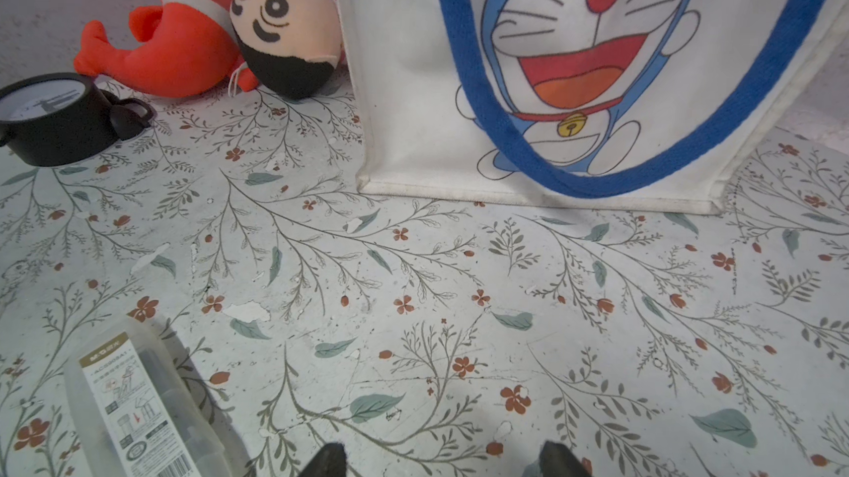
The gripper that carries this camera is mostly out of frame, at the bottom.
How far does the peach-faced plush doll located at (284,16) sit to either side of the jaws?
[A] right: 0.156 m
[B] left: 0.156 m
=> [B]
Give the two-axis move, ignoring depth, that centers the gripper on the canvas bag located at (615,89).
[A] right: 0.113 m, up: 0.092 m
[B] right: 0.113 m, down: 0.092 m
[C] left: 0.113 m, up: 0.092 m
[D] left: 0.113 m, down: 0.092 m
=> [A]
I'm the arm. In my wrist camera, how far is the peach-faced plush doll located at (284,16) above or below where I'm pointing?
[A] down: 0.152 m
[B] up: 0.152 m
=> [B]
